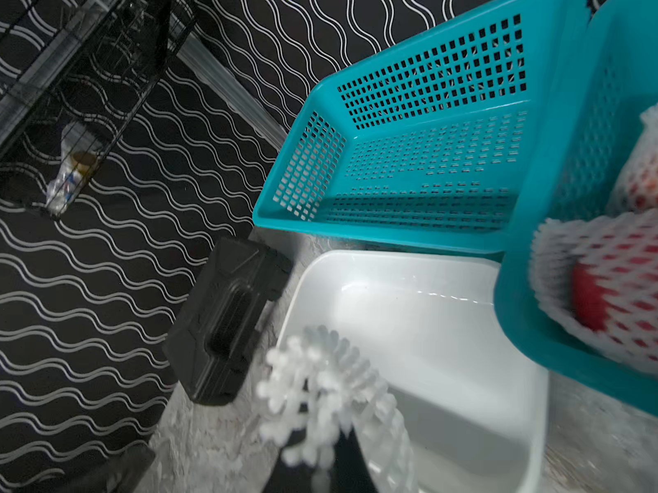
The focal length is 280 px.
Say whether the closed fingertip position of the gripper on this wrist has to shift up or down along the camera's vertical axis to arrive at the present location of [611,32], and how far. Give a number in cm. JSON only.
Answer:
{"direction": "up", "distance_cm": 18.8}

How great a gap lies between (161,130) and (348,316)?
48.8 centimetres

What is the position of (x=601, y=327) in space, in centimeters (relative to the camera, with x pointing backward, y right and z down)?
(-12.9, 12.6, 3.5)

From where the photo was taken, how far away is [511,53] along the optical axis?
297 mm

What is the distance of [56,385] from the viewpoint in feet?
1.522

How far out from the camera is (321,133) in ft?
1.549

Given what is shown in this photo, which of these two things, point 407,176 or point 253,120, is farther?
point 253,120

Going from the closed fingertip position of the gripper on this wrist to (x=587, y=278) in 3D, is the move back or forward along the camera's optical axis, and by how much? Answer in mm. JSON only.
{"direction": "forward", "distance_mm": 41}

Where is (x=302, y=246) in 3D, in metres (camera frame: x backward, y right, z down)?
(-0.474, -0.046, -0.001)

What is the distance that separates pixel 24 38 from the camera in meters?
0.388

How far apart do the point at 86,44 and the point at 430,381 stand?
66.1 centimetres

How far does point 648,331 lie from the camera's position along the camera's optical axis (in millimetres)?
120

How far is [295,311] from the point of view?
33.6 cm

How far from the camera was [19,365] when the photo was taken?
0.430m

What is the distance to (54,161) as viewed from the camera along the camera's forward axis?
429 millimetres

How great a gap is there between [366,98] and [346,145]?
0.291 ft

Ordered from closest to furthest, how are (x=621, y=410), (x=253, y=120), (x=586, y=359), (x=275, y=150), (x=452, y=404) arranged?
(x=586, y=359) → (x=621, y=410) → (x=452, y=404) → (x=253, y=120) → (x=275, y=150)

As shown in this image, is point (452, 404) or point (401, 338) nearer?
point (452, 404)

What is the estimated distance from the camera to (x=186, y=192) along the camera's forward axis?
0.573 m

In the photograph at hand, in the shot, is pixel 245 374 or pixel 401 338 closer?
pixel 401 338

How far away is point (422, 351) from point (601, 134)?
0.721 feet

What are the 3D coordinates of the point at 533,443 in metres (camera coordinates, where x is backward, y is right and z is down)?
(-0.163, 0.119, 0.106)

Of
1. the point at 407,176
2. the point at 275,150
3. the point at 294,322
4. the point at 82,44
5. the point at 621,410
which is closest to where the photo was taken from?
the point at 621,410

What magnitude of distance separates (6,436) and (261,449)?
423 millimetres

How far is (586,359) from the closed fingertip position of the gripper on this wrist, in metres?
0.125

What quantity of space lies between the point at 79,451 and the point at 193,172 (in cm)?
52.0

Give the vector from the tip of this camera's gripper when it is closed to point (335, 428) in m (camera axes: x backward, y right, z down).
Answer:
(0.024, 0.002, -0.005)
